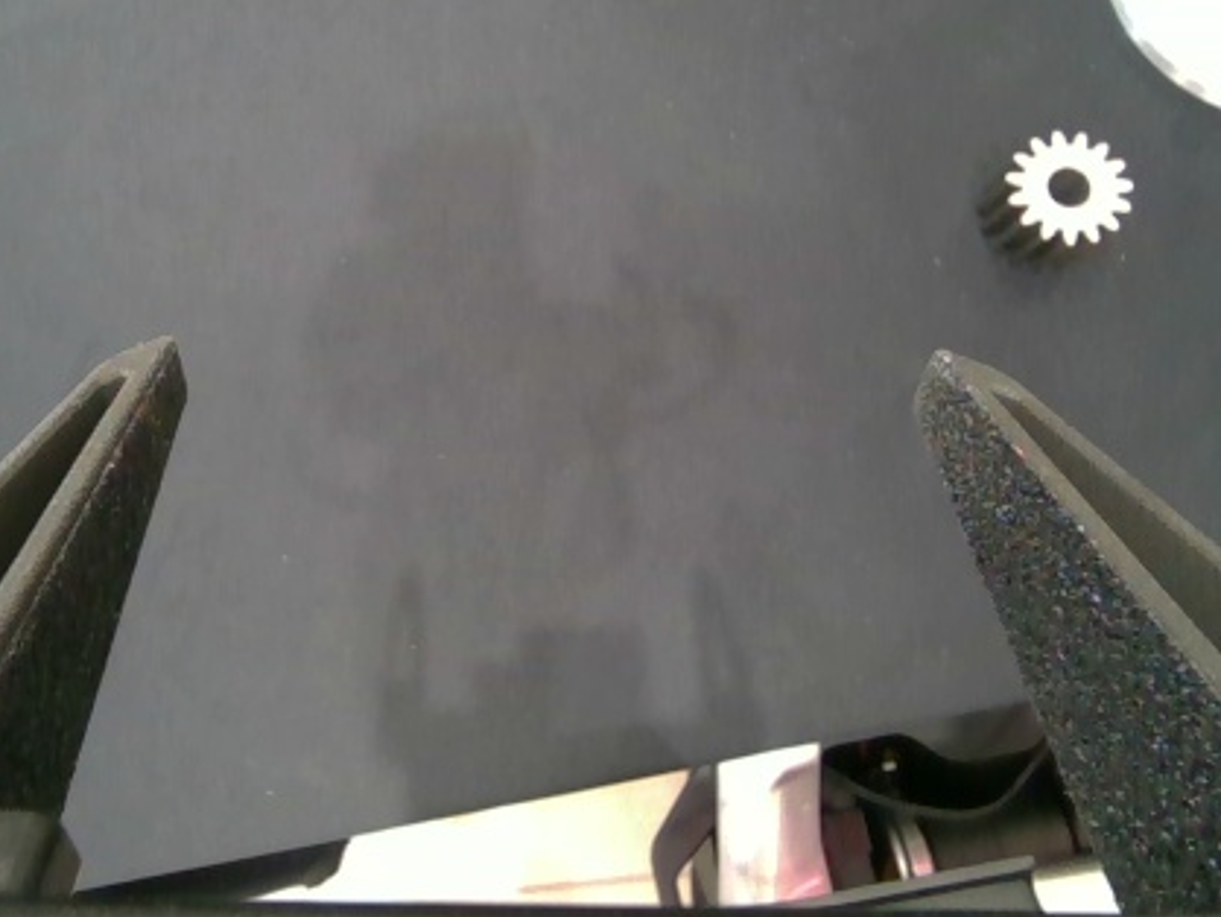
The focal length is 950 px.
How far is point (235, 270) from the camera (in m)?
0.380
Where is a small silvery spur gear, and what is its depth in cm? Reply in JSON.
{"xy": [1061, 200], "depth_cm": 34.4}
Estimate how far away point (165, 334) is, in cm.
37.7
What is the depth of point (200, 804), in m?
0.346
